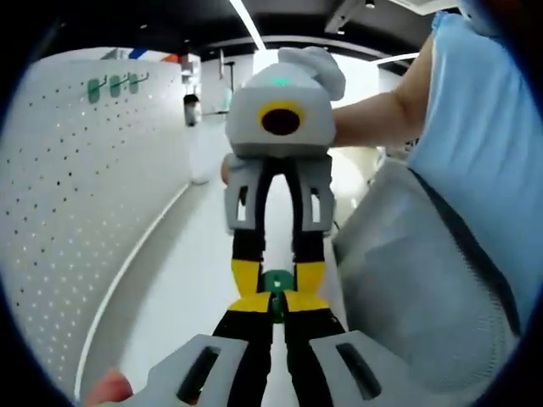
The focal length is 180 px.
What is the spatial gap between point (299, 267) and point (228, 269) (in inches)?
7.33

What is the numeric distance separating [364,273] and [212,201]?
0.369 m

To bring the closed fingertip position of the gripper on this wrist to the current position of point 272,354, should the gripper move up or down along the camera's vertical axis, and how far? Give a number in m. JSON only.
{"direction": "down", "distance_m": 0.125}

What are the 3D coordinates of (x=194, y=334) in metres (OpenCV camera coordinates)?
(-0.105, 0.165, 0.175)

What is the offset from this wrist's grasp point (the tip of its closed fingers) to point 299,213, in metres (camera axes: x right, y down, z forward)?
(0.021, -0.046, 0.009)

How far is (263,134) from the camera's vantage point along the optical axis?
10.6 centimetres

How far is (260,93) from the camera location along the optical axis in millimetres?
83

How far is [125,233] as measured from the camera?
254 millimetres

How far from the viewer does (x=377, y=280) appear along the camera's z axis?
0.203m

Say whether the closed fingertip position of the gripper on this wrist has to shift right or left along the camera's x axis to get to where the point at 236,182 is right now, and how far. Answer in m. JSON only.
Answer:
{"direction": "left", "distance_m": 0.027}

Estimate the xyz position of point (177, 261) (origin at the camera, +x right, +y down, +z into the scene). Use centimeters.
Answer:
(-17.1, 9.5, 27.6)

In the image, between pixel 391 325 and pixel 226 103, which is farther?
pixel 226 103

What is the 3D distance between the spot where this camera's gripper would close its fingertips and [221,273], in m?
0.170

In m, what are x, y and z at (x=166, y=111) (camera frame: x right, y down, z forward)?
(-0.265, -0.236, 0.338)

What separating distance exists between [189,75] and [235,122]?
4.811m

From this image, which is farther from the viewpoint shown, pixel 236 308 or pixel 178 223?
pixel 178 223

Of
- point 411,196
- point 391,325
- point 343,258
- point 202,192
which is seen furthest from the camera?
point 202,192

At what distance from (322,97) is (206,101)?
5102 mm

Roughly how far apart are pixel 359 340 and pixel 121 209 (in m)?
0.372

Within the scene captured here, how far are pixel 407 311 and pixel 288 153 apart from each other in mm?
219

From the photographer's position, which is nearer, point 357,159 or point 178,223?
point 178,223

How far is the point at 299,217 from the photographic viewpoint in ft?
0.434

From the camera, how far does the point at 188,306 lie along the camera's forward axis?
210 millimetres

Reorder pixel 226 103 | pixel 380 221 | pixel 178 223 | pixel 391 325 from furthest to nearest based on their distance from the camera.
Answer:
pixel 226 103, pixel 178 223, pixel 380 221, pixel 391 325

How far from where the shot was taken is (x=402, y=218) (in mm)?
196

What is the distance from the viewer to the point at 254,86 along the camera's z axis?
0.267 feet

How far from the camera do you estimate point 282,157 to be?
139mm
